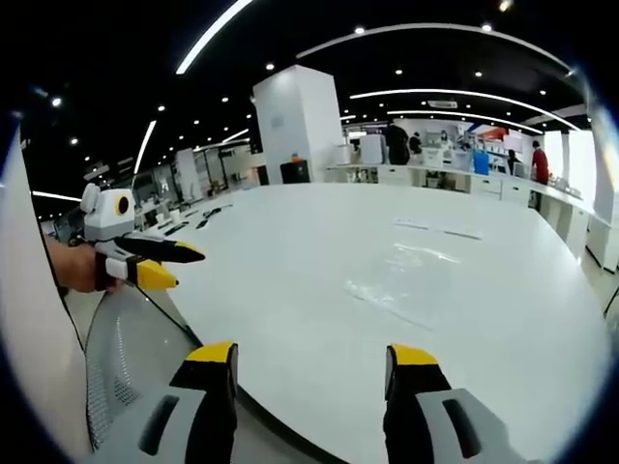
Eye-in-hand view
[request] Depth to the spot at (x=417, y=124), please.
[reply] Approximately 5.341 metres
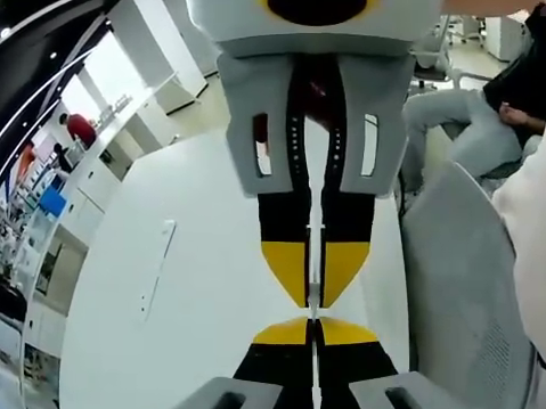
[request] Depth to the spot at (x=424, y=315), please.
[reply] Approximately 0.286 metres
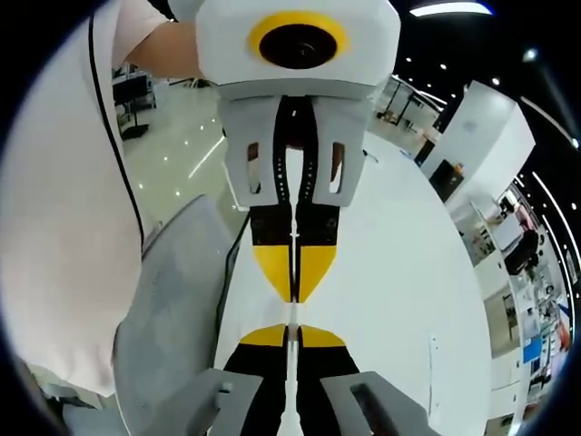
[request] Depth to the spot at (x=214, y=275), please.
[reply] Approximately 0.381 metres
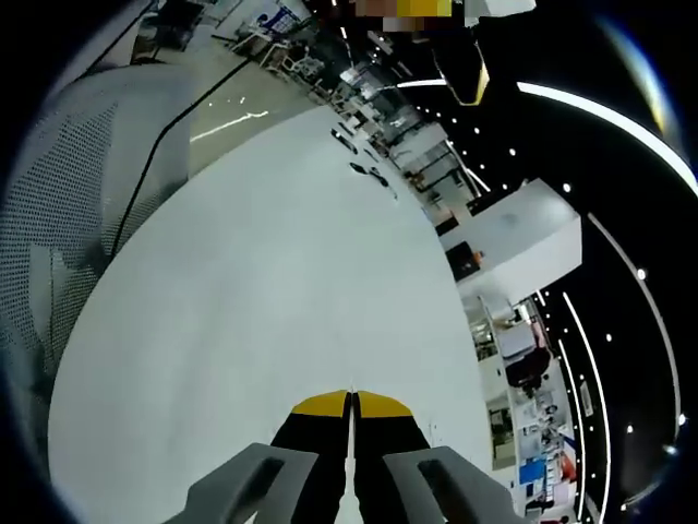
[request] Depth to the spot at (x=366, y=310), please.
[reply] Approximately 0.413 metres
